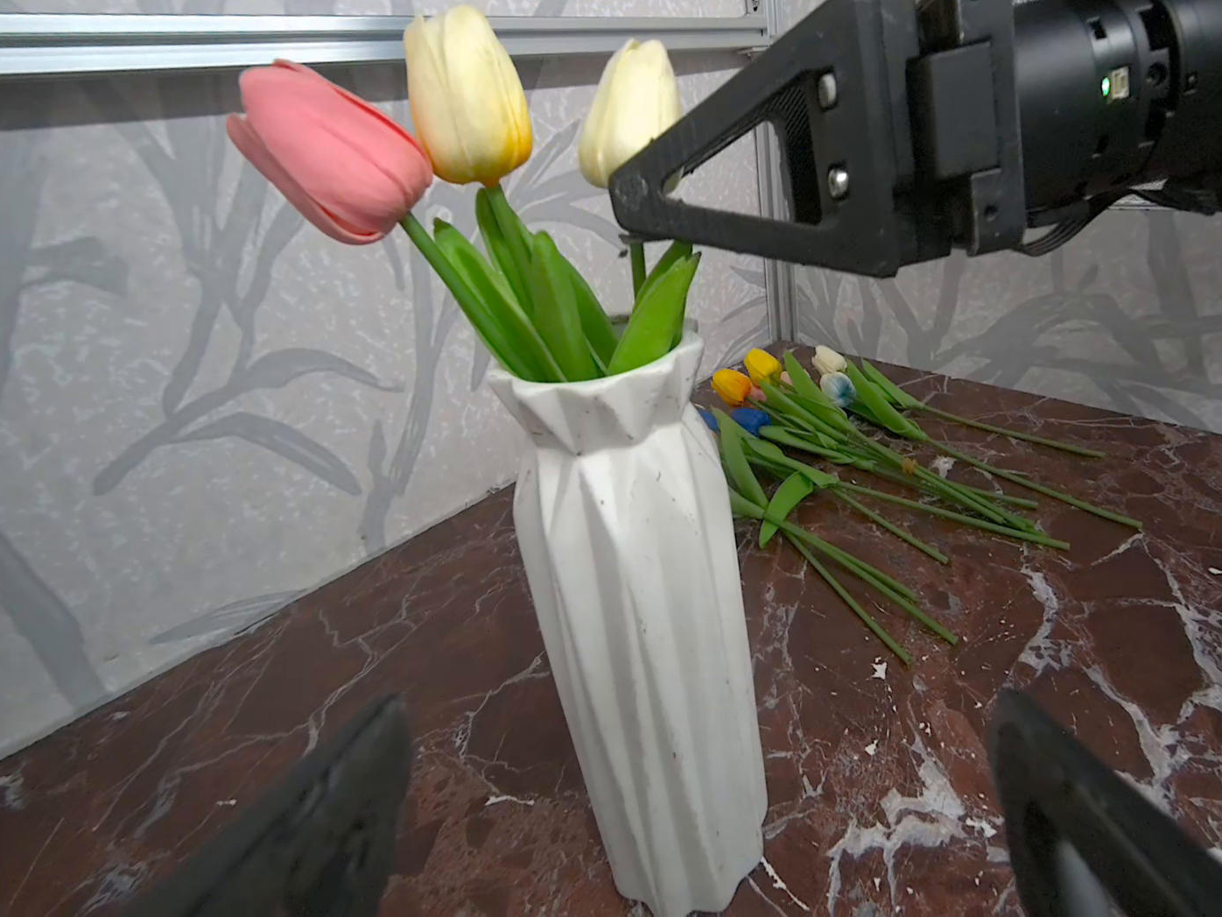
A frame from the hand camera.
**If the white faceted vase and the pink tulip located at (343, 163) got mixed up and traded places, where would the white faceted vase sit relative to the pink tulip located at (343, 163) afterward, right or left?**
Left

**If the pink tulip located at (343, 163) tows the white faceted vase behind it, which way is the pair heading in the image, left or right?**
Left

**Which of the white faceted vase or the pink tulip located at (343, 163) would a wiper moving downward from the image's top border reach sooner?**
The pink tulip

